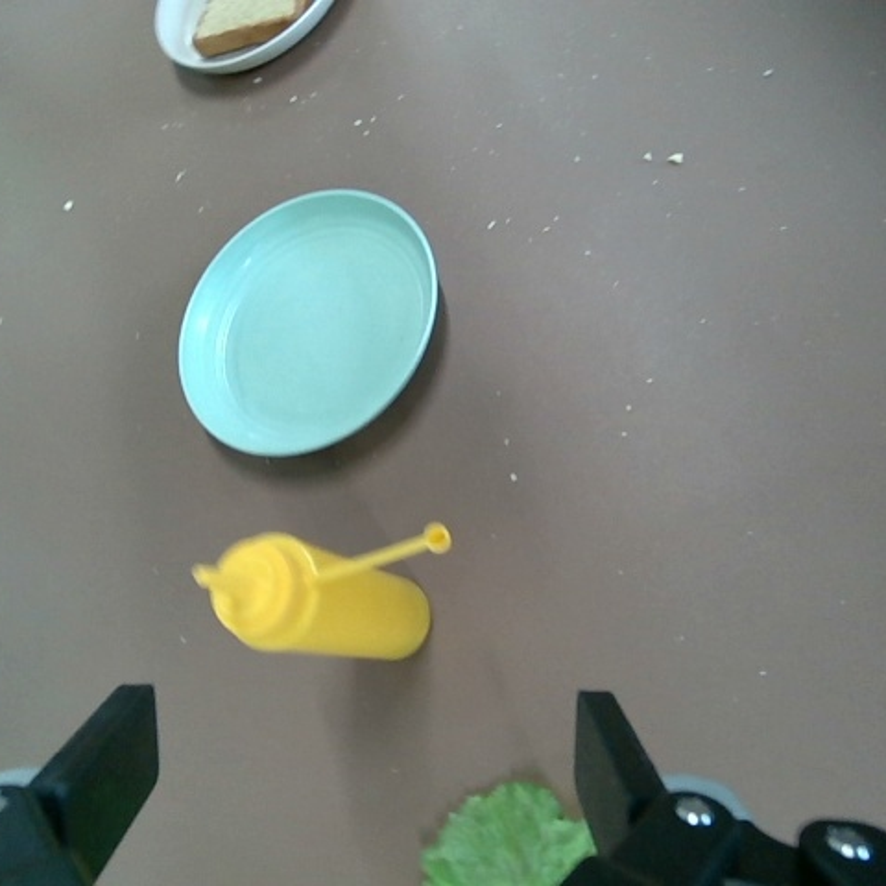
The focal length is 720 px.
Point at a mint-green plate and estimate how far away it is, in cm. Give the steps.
Pixel: (311, 314)
Endpoints: (205, 426), (411, 220)
Span in the image = sqrt((411 - 205)**2 + (426 - 220)**2) = 291 px
True span ~ 19.7 cm
Distance = focal length * true span / span in the image = 720 * 19.7 / 291 = 48.7 cm
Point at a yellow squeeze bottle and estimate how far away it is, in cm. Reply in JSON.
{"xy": [287, 595], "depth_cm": 28.4}
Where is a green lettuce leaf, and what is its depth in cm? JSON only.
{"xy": [512, 838], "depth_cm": 35.4}
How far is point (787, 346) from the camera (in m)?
0.390
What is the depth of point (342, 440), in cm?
47.3
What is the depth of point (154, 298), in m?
0.580
